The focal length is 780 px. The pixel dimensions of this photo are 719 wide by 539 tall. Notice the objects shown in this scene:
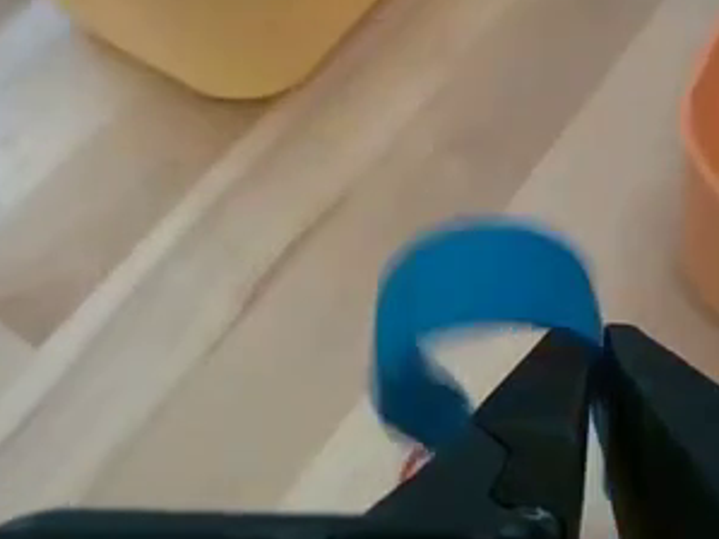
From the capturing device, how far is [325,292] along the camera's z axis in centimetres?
25.3

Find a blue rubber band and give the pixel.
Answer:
(482, 280)

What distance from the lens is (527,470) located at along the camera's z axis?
0.065 meters

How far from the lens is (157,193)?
278 mm

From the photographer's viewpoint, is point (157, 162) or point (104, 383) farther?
point (157, 162)

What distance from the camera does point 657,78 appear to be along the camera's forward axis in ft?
0.874

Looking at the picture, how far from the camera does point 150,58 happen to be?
280 mm

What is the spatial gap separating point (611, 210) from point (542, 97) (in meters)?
0.051

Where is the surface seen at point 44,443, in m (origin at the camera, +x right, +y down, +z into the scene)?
(-0.089, 0.050, 0.247)

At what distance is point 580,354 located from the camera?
3.70 inches

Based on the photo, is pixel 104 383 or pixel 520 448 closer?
pixel 520 448

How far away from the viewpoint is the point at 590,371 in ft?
0.297

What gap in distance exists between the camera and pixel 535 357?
0.309 feet

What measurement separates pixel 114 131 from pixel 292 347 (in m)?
0.108

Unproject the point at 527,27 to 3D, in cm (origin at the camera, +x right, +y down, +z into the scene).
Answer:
(6.3, -9.1, 28.5)

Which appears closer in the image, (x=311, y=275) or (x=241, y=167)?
(x=311, y=275)

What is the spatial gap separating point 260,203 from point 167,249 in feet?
0.108

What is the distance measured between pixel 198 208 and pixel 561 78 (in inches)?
5.30
